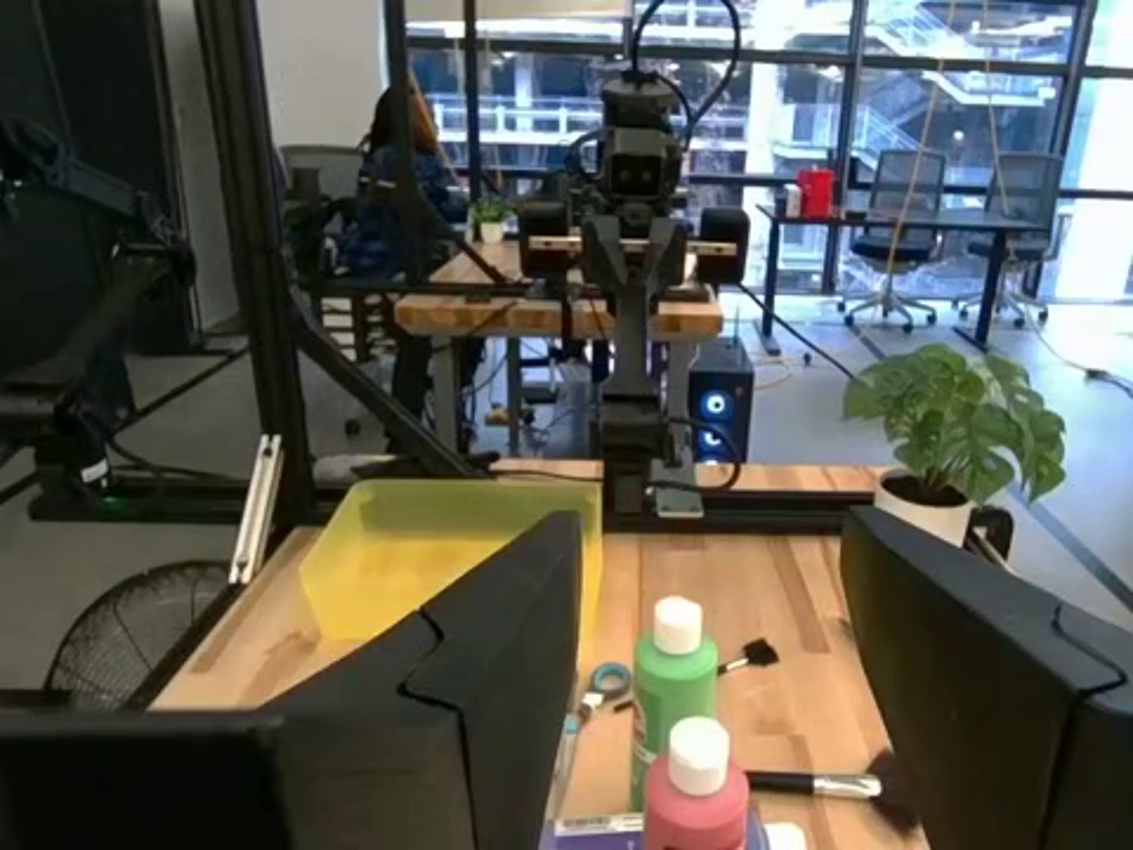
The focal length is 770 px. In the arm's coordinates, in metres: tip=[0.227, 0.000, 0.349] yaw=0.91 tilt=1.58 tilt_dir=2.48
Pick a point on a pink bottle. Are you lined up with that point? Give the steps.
Pink bottle: at (695, 780)
Going straight down, the gripper lands: below the picture
Error right in the picture ≈ 0.009 m
Error up in the picture ≈ 0.171 m
Picture right, in the arm's axes = (cos(yaw), sin(yaw)) = (cos(0.91), sin(0.91)) = (0.614, 0.790)
Picture up, in the arm's axes = (-sin(yaw), cos(yaw)) = (-0.790, 0.614)
Move = error right × picture right + error up × picture up = 0.009 × (0.614, 0.790) + 0.171 × (-0.790, 0.614) = (-0.130, 0.112) m
Target = tip + move = (0.227, 0.000) + (-0.130, 0.112) = (0.097, 0.112) m
Length of the move = √((-0.130)² + 0.112²) = 0.172 m
Lined up (within 0.02 m)? 0.172 ≥ 0.02, so no
